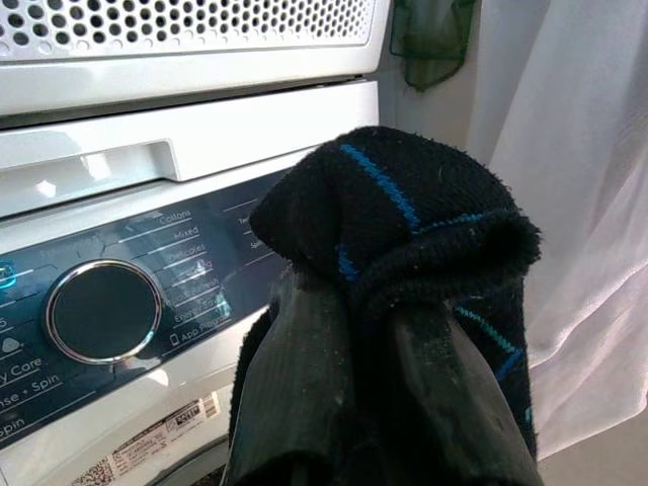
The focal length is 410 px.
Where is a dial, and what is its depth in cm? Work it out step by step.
Position in the image: (103, 313)
Edges: (102, 259), (102, 363)
Apparent size = 363 - 259 = 104 px
Real size ≈ 5.5 cm
Depth = focal length * real size / apparent size = 410 * 5.5 / 104 = 21.7 cm
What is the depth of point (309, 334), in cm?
6.0
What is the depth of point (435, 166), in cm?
6.7
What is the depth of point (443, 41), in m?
0.403
